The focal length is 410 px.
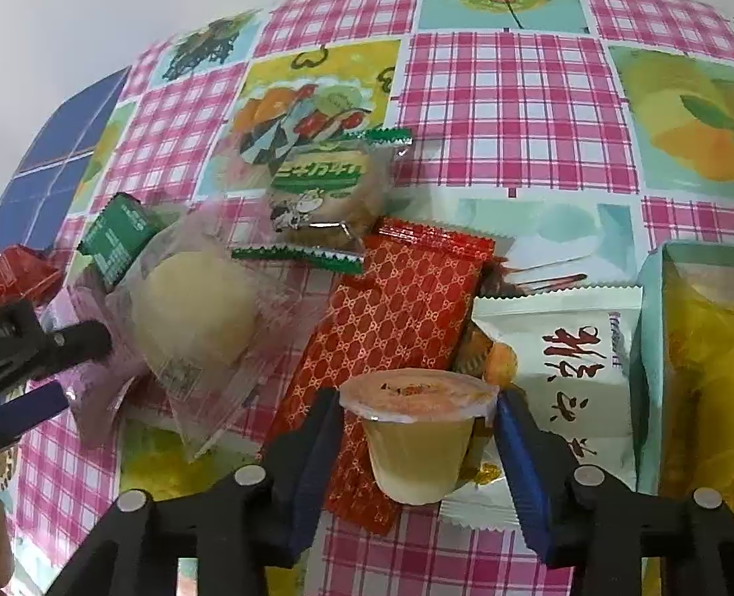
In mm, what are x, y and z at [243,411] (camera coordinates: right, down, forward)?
(-55, 50, 173)

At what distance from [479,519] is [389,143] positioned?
0.159 meters

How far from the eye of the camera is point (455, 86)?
206 mm

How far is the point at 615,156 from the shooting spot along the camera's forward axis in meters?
0.165

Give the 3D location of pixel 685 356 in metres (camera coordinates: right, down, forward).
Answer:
(0.099, 0.019, 0.100)

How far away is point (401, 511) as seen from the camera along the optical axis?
138 mm

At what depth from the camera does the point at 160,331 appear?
147 millimetres

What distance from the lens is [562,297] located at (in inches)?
5.48

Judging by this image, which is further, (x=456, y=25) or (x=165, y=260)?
(x=456, y=25)

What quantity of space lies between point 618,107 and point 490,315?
141 millimetres

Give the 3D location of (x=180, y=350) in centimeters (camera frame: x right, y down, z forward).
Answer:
(-7.1, 2.0, 14.4)

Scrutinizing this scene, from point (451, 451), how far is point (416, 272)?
0.074 meters

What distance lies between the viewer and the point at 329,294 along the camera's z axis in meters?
0.174

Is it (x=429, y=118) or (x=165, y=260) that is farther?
(x=429, y=118)

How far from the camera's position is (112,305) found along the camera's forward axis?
0.606 ft

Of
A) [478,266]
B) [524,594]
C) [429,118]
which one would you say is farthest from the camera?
[429,118]

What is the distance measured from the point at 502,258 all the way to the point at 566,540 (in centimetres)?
12.5

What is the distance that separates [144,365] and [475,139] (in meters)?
0.198

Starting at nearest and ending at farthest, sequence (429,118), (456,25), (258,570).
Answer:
(258,570) → (429,118) → (456,25)

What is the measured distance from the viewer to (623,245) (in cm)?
15.2

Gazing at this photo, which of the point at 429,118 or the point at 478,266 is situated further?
the point at 429,118

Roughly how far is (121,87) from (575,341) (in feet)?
1.699

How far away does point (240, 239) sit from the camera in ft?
0.694
